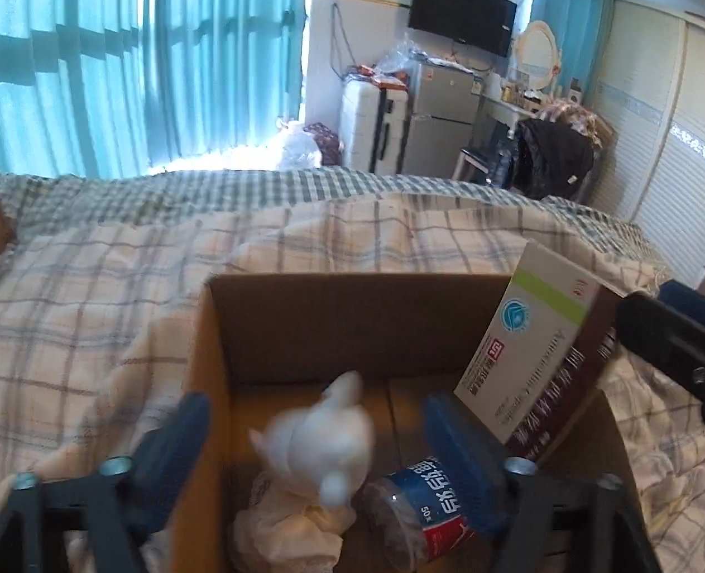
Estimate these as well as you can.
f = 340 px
Q: is the spot at <397, 340> more distant from the lens than the spot at <288, 538>
Write 1 for yes and 0 for no.
A: 1
Q: is the crumpled white wad near <291, 539> more distant from the lens than the open cardboard box near <307, 316>
Write 1 for yes and 0 for no.
A: 0
Q: is the spot at <259, 390> more distant from the lens than the blue-and-red labelled bottle near <419, 511>
Write 1 for yes and 0 for no.
A: 1
